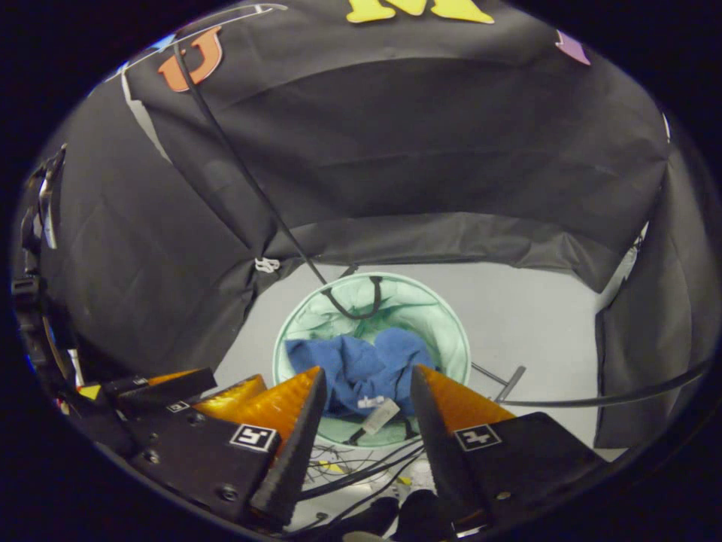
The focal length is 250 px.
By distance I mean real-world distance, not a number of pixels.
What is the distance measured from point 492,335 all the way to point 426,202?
0.561 m

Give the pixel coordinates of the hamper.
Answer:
[411,300]

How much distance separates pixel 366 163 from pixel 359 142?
0.086 metres

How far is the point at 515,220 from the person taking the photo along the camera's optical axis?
0.806m

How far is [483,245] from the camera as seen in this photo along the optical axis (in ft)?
2.918

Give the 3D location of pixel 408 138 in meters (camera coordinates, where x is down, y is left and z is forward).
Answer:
(-0.418, -0.129, 0.568)

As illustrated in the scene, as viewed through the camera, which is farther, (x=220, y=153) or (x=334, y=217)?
(x=334, y=217)

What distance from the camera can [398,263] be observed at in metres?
0.981

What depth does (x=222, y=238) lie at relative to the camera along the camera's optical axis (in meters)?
0.882

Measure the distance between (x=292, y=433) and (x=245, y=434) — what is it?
20 millimetres

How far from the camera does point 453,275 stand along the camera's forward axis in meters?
0.872

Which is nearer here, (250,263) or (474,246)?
(474,246)

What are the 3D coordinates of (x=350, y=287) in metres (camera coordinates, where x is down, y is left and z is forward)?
(0.036, 0.019, 0.451)

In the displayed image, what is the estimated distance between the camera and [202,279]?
2.833ft

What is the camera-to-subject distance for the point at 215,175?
730 mm

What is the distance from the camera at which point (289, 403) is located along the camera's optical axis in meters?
0.097

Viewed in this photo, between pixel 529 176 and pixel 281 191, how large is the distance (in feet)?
2.849

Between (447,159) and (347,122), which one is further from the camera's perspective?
(447,159)
